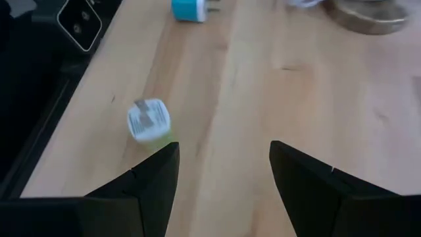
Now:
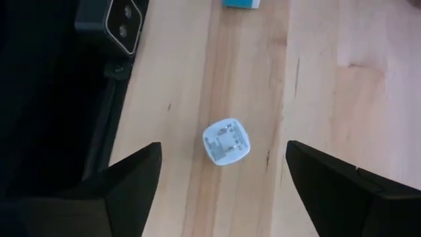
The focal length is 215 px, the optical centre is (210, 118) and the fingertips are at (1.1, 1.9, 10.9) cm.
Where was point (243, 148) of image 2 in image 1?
[163, 125]
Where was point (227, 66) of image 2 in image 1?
[171, 67]
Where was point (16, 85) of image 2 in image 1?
out of view
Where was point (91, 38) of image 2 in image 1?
[46, 30]
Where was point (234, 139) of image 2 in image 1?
[155, 117]
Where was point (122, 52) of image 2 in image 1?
[75, 47]
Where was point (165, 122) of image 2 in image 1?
[107, 111]
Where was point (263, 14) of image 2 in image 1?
[209, 27]
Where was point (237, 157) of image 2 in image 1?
[156, 133]
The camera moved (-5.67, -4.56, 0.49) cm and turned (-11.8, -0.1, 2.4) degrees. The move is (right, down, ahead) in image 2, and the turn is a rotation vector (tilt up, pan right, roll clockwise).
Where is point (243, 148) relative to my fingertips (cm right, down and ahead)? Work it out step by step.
Match in image 1: (163, 125)
Lens distortion: small
With the camera's turn undone = (163, 125) rotated by (11.8, 0.1, -2.4) degrees = (162, 82)
Shift in x = 162 − 243 = -81 px
Pixels from centre = 162 − 210 = -48 px
Depth = (focal length × move right − pixels from centre × move ahead) ÷ shift = (215 × (-5.67) − (-48) × 0.49) ÷ (-81) = (-1219.05 − (-23.52)) ÷ (-81) = -1195.53 ÷ (-81) = 14.8 cm
Right of the camera = (x − centre x) × depth ÷ focal length = (243 − 210) × 14.8 ÷ 215 = 2.3 cm
Down from the camera = (y − centre y) × depth ÷ focal length = (148 − 118) × 14.8 ÷ 215 = 2.1 cm
From the fingertips = (right, down, depth) − fingertips = (2.3, 2.1, 14.8) − (1.1, 1.9, 10.9) = (1.2, 0.2, 3.9) cm
Would closing now pinch that exact spot? no
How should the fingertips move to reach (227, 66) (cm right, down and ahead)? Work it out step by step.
Match in image 1: (171, 67)
Lens distortion: small
With the camera's turn undone = (171, 67) rotated by (11.8, 0.1, -2.4) degrees = (165, 19)
Shift in x = 165 − 227 = -62 px
Pixels from centre = 165 − 210 = -45 px
Depth = (focal length × move right − pixels from centre × move ahead) ÷ shift = (215 × (-5.67) − (-45) × 0.49) ÷ (-62) = (-1219.05 − (-22.05)) ÷ (-62) = -1197 ÷ (-62) = 19.3 cm
Right of the camera = (x − centre x) × depth ÷ focal length = (227 − 210) × 19.3 ÷ 215 = 1.5 cm
Down from the camera = (y − centre y) × depth ÷ focal length = (66 − 118) × 19.3 ÷ 215 = -4.7 cm
From the fingertips = (right, down, depth) − fingertips = (1.5, -4.7, 19.3) − (1.1, 1.9, 10.9) = (0.4, -6.6, 8.4) cm
Would closing now pinch that exact spot? no
